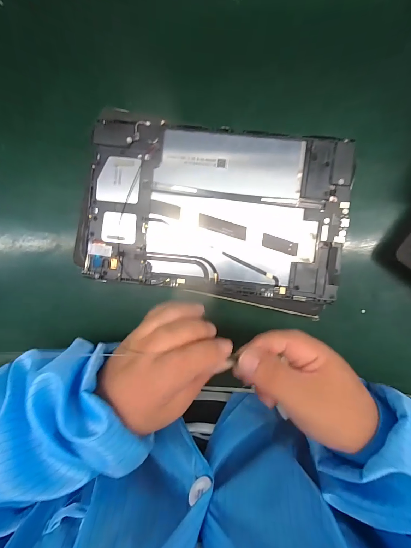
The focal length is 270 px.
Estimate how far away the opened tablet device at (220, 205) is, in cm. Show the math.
Edges: (88, 200), (348, 225)
Real size ~ 24.4 cm
Size in pixels = sqrt((348 - 88)**2 + (225 - 200)**2) = 261 px
Depth = focal length * real size / size in pixels = 270 * 24.4 / 261 = 25.2 cm
